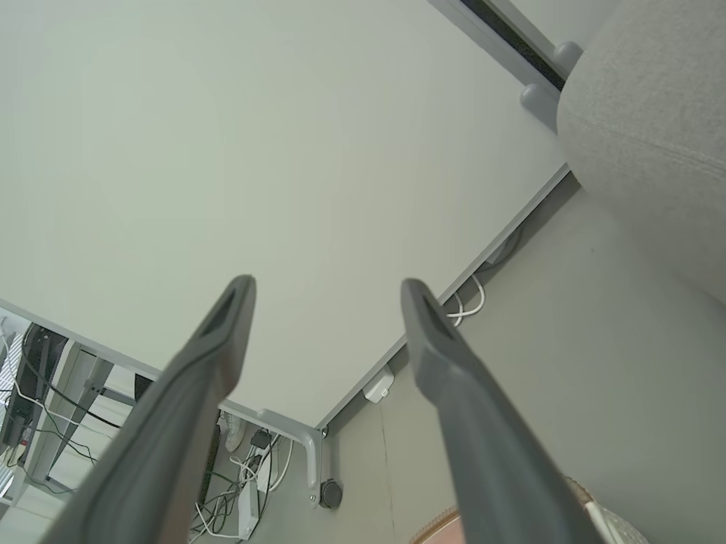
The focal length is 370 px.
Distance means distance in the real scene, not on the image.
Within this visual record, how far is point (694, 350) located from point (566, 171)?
388mm

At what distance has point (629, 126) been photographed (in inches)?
11.35

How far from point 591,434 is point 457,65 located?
23.42 inches

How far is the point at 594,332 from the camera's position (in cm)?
59.8

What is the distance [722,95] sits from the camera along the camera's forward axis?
0.220 m

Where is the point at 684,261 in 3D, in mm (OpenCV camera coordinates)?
(265, -9, 316)

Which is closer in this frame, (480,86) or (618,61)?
(618,61)

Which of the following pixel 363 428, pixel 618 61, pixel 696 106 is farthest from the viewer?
pixel 363 428

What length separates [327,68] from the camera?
596mm

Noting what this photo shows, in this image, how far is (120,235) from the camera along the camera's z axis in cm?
70.2

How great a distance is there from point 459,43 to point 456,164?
0.197m

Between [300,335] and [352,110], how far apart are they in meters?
0.504

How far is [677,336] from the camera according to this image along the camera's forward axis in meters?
0.499

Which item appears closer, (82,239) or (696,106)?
(696,106)

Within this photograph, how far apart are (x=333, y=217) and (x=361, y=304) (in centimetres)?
21.8

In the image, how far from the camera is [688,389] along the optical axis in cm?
46.1

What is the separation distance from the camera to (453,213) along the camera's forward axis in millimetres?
747

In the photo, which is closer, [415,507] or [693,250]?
[693,250]

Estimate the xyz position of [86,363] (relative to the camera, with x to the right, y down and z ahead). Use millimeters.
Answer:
(-880, 292, 1091)

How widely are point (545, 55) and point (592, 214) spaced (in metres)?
0.292

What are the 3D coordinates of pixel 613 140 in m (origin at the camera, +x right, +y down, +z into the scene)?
(0.202, -0.106, 0.308)

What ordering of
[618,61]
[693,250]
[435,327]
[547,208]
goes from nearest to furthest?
[435,327], [693,250], [618,61], [547,208]

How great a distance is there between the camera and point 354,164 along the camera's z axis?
678 millimetres
